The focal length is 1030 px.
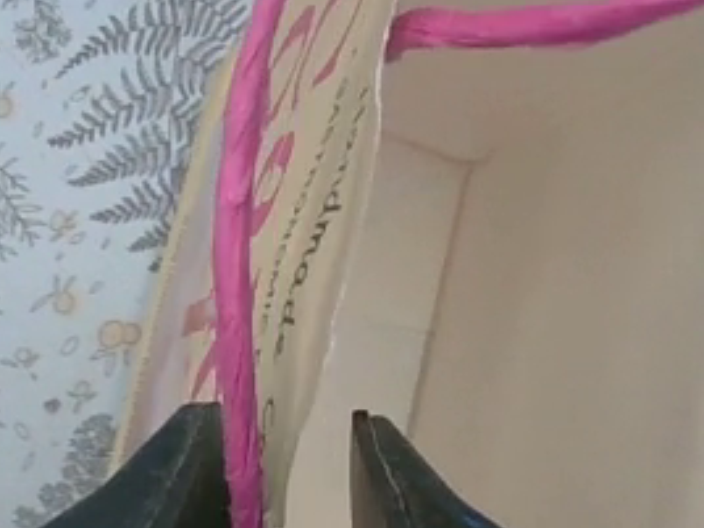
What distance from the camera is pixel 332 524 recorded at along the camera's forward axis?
38.2 centimetres

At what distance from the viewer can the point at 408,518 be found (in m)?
0.100

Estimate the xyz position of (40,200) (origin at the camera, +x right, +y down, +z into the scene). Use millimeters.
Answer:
(-128, -26, 419)

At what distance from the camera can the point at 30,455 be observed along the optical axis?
400 millimetres

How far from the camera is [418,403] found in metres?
0.393

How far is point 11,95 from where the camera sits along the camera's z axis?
428mm

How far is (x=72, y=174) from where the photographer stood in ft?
1.379

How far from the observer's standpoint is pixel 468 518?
0.101 meters

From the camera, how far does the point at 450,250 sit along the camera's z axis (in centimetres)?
40.2

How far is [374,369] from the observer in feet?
1.299

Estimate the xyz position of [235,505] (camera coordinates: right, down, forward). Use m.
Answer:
(-0.014, 0.029, 0.123)
